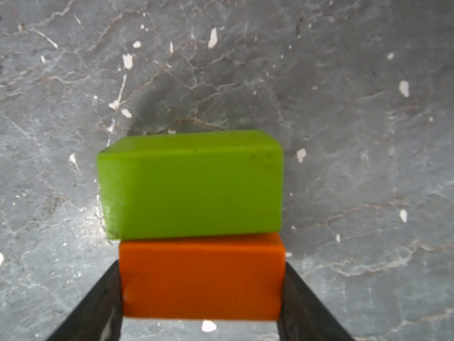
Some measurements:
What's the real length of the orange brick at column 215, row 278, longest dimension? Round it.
2 inches

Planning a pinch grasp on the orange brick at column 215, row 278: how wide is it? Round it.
1 inch

